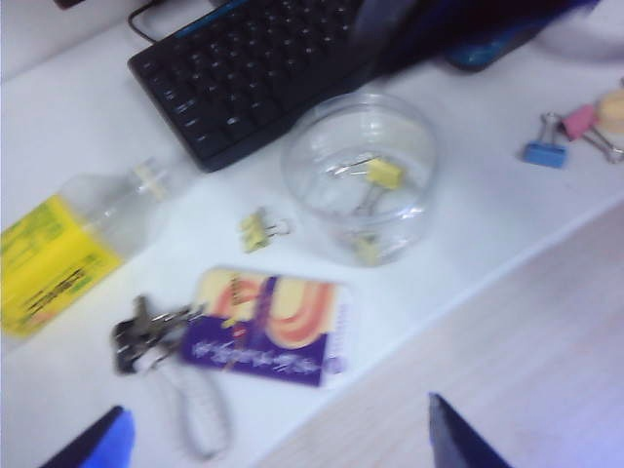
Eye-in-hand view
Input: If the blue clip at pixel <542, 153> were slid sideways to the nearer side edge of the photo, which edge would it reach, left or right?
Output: right
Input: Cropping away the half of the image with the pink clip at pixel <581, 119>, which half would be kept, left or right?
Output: left
